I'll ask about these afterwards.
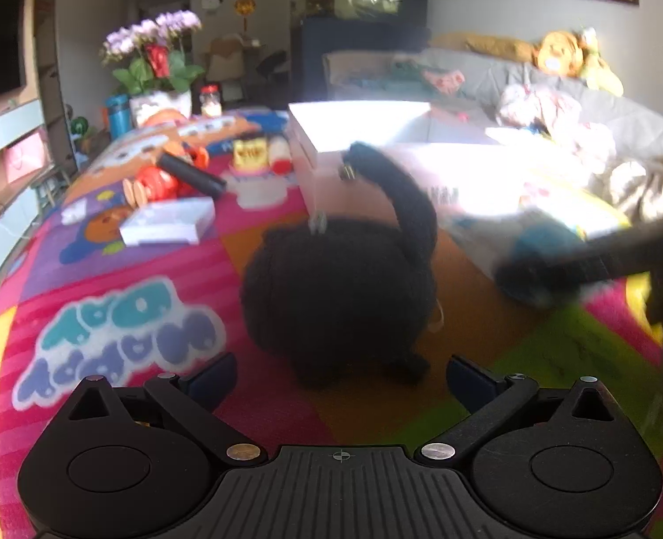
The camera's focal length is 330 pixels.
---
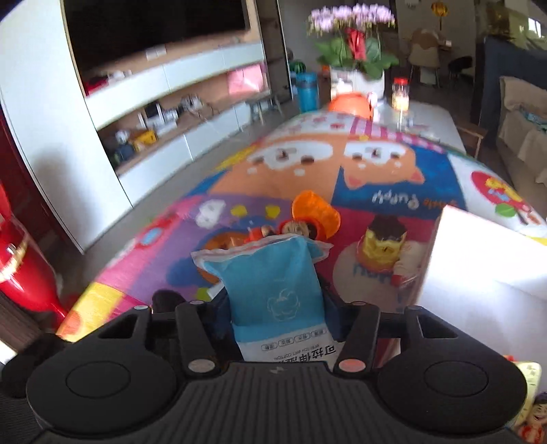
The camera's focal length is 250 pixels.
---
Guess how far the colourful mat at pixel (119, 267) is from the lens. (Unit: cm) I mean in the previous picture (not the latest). 22.4 centimeters
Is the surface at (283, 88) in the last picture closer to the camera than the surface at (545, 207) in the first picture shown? No
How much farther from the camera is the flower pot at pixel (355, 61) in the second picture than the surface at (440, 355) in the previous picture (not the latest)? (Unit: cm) 70.2 centimeters
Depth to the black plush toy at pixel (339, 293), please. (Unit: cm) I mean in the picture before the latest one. 12.3 centimeters
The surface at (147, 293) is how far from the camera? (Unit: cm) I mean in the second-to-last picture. 20.2 centimeters
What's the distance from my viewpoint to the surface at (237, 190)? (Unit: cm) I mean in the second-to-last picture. 32.6 centimeters
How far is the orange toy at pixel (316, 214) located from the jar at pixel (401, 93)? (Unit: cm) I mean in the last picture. 99.4 centimeters
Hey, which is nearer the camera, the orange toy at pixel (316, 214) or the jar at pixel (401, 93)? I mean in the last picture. The orange toy
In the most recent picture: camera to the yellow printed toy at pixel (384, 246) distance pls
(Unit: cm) 22.8 centimeters
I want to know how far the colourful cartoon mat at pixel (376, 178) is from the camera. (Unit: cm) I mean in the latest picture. 34.3 centimeters
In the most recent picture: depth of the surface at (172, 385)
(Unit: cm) 4.6 centimeters
